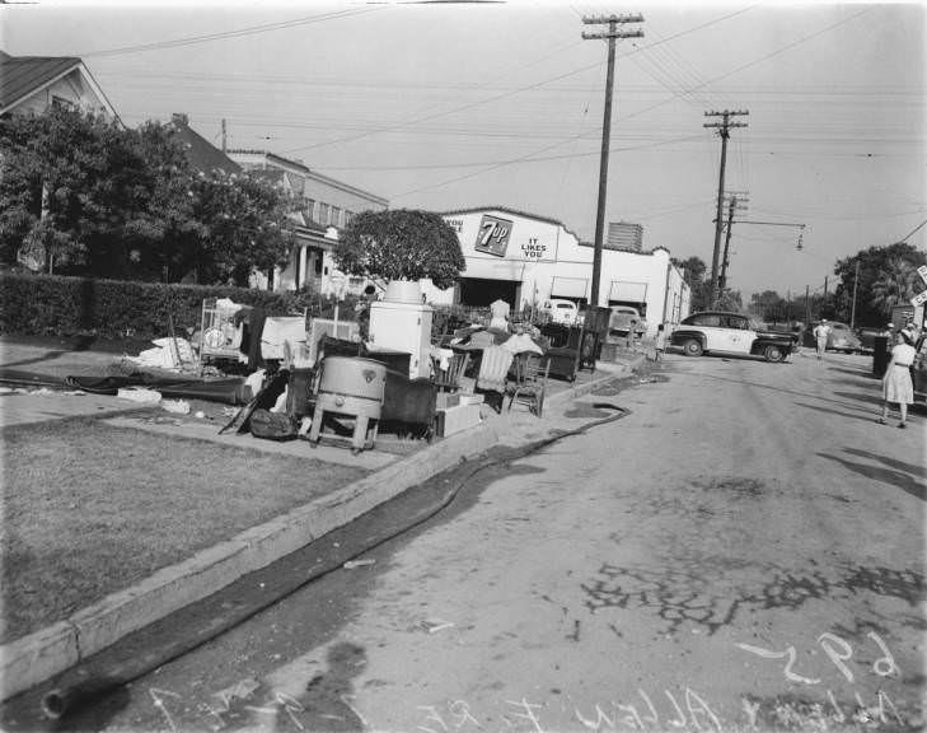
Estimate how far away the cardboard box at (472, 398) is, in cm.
1131.2
